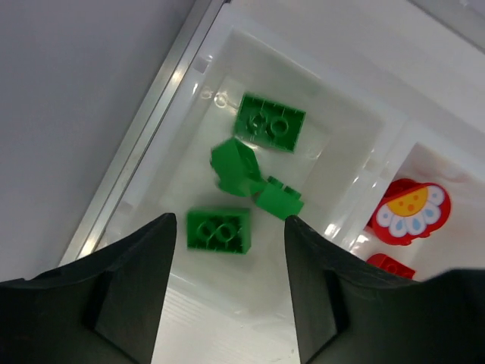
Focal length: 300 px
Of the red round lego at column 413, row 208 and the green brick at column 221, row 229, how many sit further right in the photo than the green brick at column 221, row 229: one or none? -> one
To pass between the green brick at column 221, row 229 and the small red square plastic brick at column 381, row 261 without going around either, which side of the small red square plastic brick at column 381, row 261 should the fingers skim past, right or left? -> left
